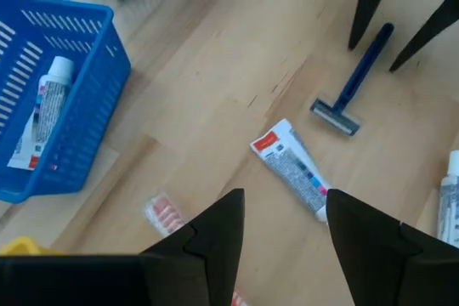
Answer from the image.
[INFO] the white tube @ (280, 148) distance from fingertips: 11 cm
